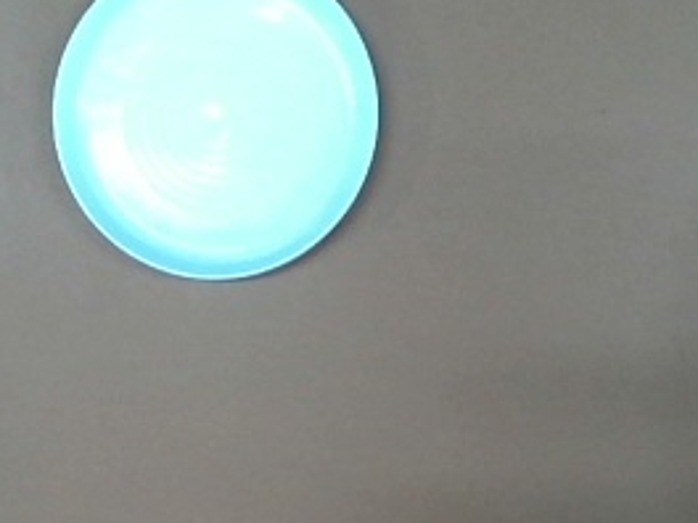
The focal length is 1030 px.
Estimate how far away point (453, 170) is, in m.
0.60
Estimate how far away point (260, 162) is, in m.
0.59
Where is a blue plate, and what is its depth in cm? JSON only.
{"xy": [215, 91], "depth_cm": 59.0}
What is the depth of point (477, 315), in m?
0.61
